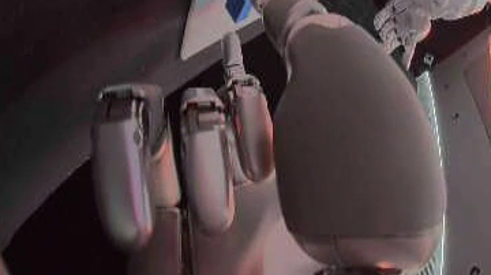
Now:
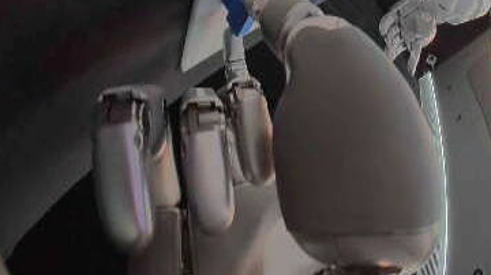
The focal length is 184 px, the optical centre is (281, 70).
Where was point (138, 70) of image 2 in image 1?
[138, 56]
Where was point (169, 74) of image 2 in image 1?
[169, 61]
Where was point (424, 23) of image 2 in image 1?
[419, 19]
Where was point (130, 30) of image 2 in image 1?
[132, 15]
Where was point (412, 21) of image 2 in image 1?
[407, 16]
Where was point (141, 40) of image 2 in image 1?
[142, 25]
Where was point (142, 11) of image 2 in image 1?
out of view
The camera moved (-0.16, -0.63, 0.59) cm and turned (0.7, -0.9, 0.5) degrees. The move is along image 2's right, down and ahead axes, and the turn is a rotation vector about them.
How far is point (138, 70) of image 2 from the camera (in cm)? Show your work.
Same point in image 1: (138, 56)
Lens distortion: too large to triangulate
Depth ~ 11.4 cm
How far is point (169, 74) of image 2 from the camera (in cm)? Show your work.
Same point in image 1: (169, 61)
Lens distortion: too large to triangulate
Depth ~ 16.0 cm
